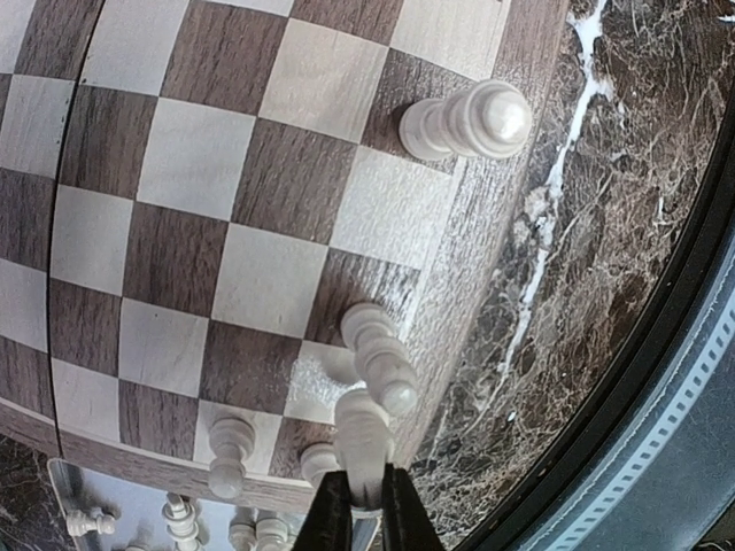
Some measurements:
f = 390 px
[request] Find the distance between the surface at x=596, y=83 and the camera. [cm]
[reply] 13.5
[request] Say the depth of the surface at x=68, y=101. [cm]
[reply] 8.8
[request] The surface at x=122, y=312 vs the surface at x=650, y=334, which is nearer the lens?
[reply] surface at x=122, y=312
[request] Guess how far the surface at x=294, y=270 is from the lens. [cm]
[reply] 11.5
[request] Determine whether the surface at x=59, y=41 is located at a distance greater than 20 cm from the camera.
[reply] no
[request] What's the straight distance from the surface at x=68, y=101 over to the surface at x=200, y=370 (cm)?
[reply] 9.5
